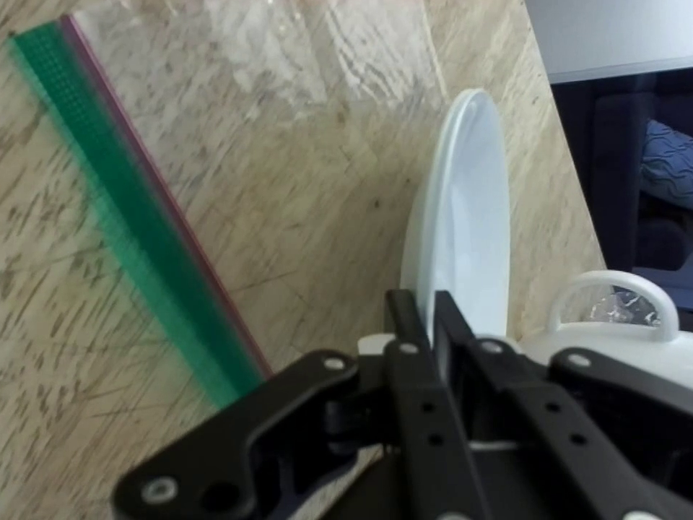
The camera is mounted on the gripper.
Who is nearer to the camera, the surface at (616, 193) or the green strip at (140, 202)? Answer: green strip at (140, 202)
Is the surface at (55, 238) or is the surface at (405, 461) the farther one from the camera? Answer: surface at (55, 238)
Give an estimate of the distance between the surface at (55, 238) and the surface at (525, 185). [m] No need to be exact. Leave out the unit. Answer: 0.3
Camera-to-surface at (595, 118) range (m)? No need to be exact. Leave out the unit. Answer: 2.3
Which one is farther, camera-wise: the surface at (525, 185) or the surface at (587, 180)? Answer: surface at (587, 180)
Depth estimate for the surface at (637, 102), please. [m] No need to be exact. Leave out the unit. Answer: 2.3
